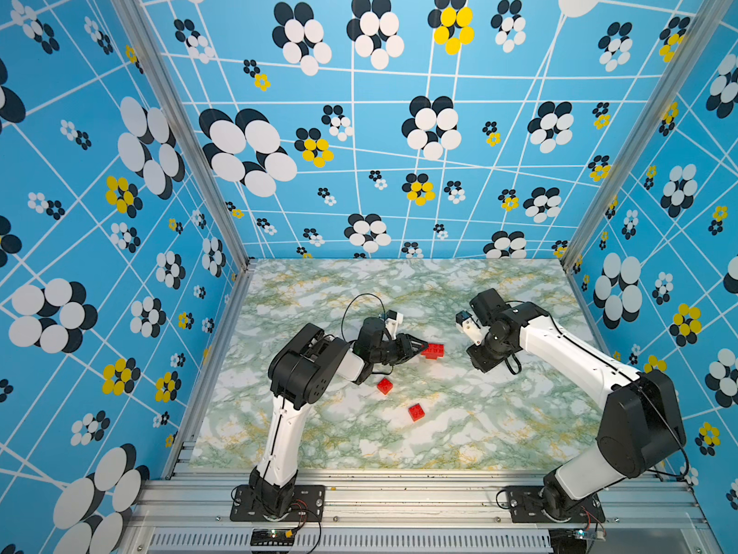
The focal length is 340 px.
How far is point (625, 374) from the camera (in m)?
0.475
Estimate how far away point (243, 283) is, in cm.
119.8
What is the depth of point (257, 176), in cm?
100.9
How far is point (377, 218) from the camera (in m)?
1.137
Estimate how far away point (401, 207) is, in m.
1.100
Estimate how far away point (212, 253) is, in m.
1.082
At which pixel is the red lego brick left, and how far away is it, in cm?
(385, 385), 91.3 cm
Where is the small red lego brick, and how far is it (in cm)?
(417, 413), 86.3 cm
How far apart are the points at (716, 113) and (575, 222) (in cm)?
45.8
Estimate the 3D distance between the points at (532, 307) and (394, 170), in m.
0.581
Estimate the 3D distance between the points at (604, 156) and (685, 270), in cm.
38.5
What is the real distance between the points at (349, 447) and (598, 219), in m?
1.011
